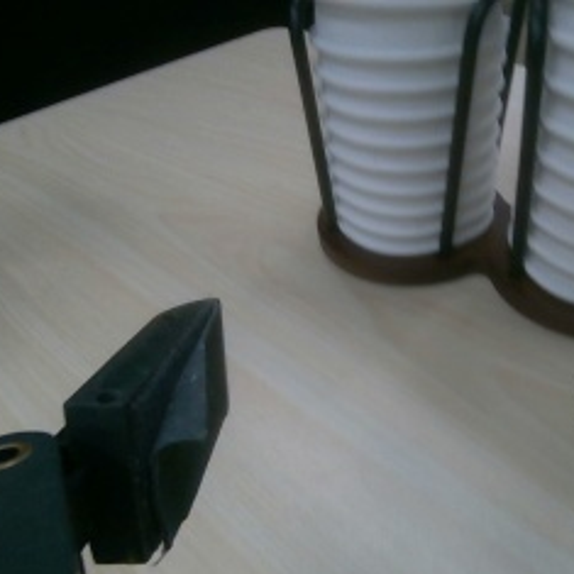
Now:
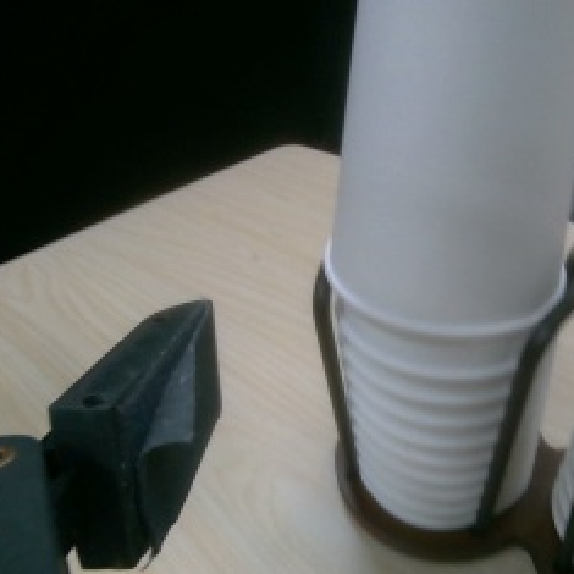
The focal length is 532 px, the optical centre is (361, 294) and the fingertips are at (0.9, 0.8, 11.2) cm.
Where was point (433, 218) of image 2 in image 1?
out of view
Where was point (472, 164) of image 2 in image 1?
out of view
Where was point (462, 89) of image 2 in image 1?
out of view
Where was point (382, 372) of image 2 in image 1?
[352, 100]
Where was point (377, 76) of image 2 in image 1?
out of view
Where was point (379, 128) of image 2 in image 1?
out of view
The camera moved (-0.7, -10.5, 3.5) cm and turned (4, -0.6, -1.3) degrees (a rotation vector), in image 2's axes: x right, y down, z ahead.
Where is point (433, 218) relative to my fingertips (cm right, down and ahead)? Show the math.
Match in image 1: out of view, so can't triangulate
Estimated depth ~ 16.3 cm
Right of the camera = (x - centre x) * depth / focal length = (433 - 361) * 16.3 / 532 = 2.2 cm
Down from the camera = (y - centre y) * depth / focal length = (218 - 294) * 16.3 / 532 = -2.3 cm
From the fingertips = (right, down, depth) - fingertips = (2.2, -2.3, 16.3) - (0.9, 0.8, 11.2) = (1.3, -3.1, 5.1) cm
Would closing now pinch that exact spot? no
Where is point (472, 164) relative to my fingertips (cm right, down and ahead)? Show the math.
Match in image 1: out of view, so can't triangulate
Estimated depth ~ 15.4 cm
Right of the camera = (x - centre x) * depth / focal length = (472 - 361) * 15.4 / 532 = 3.2 cm
Down from the camera = (y - centre y) * depth / focal length = (164 - 294) * 15.4 / 532 = -3.8 cm
From the fingertips = (right, down, depth) - fingertips = (3.2, -3.8, 15.4) - (0.9, 0.8, 11.2) = (2.3, -4.6, 4.2) cm
Would closing now pinch that exact spot? no
